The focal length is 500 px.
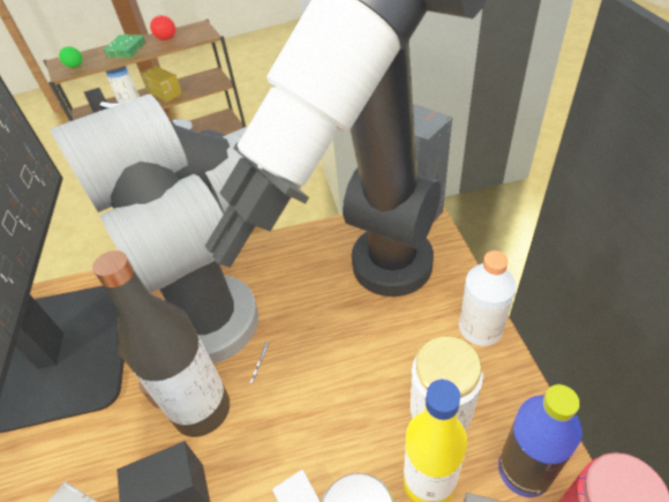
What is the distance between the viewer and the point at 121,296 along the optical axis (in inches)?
18.98

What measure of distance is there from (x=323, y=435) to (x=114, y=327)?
0.363 m

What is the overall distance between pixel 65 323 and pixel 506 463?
0.658 meters

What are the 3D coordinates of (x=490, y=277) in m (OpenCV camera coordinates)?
(0.199, 0.034, 0.629)

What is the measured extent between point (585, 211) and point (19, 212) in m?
0.914

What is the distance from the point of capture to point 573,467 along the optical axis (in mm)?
593

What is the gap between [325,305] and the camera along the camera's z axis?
0.787m

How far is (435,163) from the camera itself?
2.544 feet

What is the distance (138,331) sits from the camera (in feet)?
1.682

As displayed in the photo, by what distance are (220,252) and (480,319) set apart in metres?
0.412

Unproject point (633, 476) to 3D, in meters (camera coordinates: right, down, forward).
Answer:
(0.277, 0.208, 0.453)

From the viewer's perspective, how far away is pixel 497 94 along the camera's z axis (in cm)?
186.5

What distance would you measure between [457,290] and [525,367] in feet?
0.514

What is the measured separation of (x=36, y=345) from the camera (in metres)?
0.708

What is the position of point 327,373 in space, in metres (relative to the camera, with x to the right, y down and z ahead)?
(-0.010, 0.170, 0.709)

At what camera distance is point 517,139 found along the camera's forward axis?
205.5 cm

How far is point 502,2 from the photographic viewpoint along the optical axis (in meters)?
1.604
